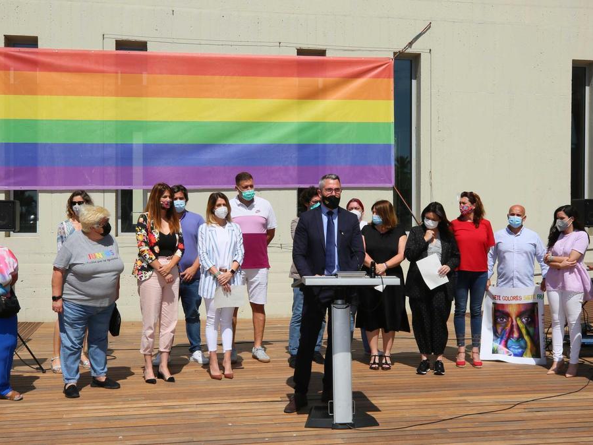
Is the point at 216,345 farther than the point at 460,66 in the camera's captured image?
No

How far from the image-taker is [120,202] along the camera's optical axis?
10.4 metres

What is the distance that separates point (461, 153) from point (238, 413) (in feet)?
22.3

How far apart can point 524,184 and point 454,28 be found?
2.59 m

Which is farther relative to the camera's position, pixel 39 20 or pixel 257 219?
pixel 39 20

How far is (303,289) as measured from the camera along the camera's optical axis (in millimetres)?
5273

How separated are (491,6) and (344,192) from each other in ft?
12.1

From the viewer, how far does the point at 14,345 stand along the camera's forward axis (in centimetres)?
600

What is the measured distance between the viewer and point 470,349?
27.1ft

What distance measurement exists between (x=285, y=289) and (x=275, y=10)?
3.99 m

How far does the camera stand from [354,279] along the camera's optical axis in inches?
189

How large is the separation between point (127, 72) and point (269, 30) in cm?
215

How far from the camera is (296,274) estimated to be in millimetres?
7047

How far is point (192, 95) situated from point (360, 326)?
440 centimetres

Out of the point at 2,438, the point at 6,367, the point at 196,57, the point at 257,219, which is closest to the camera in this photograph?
the point at 2,438

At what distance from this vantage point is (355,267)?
5659 millimetres

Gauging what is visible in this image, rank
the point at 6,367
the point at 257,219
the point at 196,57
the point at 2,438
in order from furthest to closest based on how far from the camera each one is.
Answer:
the point at 196,57, the point at 257,219, the point at 6,367, the point at 2,438

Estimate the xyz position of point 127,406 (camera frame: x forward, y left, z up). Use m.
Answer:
(5.69, 1.29, -1.40)

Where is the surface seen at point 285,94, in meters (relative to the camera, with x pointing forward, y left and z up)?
(10.11, 0.15, 1.73)

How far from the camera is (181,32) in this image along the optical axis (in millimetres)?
10389

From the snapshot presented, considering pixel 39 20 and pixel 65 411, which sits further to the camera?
pixel 39 20

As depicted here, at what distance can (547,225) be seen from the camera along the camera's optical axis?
454 inches

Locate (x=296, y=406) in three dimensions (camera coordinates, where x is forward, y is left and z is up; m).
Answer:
(5.49, 0.00, -1.35)
